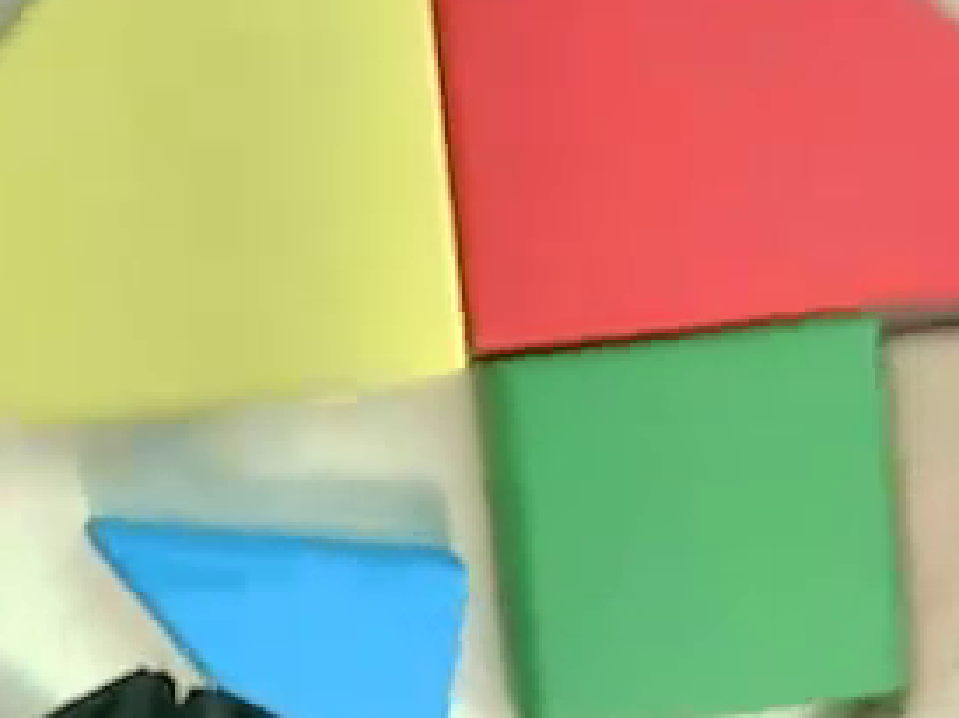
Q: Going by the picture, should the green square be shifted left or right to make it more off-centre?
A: Right.
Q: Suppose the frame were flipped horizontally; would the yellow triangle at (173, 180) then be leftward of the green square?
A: No.
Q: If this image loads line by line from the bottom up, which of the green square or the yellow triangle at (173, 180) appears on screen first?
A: The green square.
